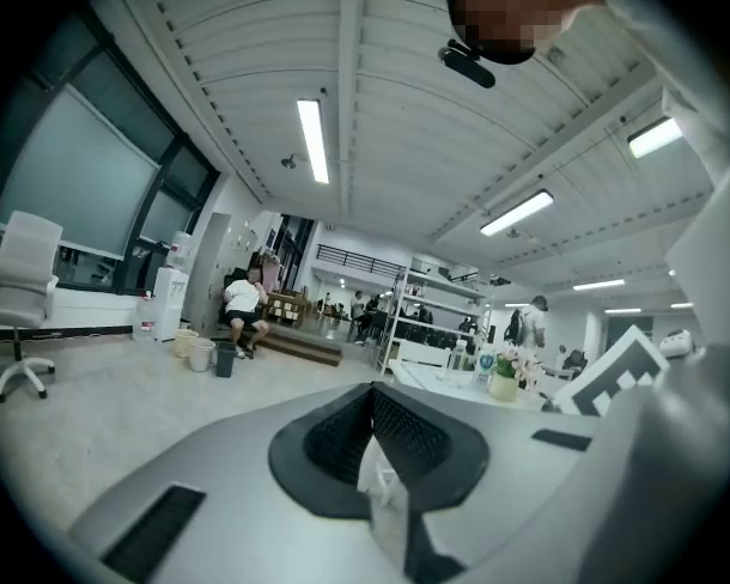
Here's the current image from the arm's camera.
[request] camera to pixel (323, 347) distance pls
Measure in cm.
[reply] Approx. 316.7 cm.
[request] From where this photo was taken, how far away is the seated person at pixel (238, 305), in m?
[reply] Approx. 2.072 m.
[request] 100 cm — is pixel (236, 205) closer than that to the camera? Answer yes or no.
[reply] No.
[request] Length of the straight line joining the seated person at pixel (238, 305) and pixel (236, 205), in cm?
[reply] Approx. 199.7 cm.
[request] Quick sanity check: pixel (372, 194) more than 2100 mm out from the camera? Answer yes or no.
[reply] Yes.
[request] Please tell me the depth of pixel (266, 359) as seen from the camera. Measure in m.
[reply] Approx. 2.215 m.
